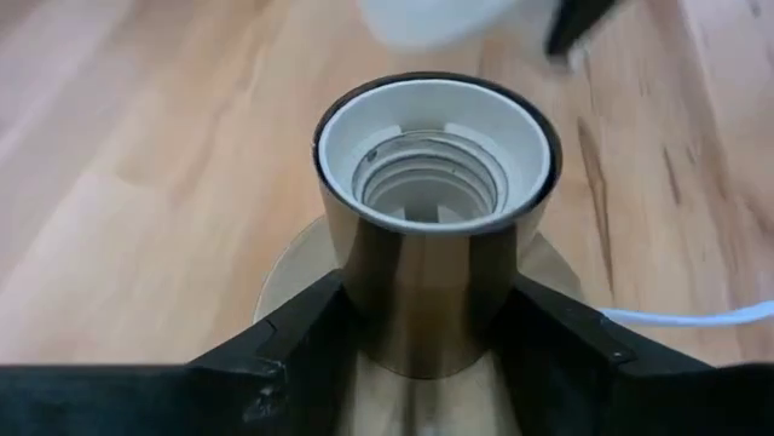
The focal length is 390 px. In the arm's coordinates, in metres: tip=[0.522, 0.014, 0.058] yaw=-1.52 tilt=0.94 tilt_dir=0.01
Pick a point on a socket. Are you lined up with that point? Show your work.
Socket: at (429, 230)
Spot straight below the gripper: (409, 346)
Offset right in the picture ≈ -0.007 m (measured parallel to the ground, though from here the point appears right of the landing spot)
Offset up in the picture ≈ -0.013 m (measured parallel to the ground, though from here the point appears above the landing spot)
Picture right, in the arm's axes = (cos(yaw), sin(yaw)) = (cos(-1.52), sin(-1.52)) = (0.051, -0.999)
Picture up, in the arm's axes = (-sin(yaw), cos(yaw)) = (0.999, 0.051)
Move = offset right · picture right + offset up · picture up = -0.007 · (0.051, -0.999) + (-0.013) · (0.999, 0.051) = (-0.013, 0.006) m
Target = tip + move = (0.522, 0.014) + (-0.013, 0.006) = (0.509, 0.020) m
Distance to move = √((-0.013)² + 0.006²) = 0.014 m
Lined up (within 0.02 m)? 0.014 < 0.02, so yes
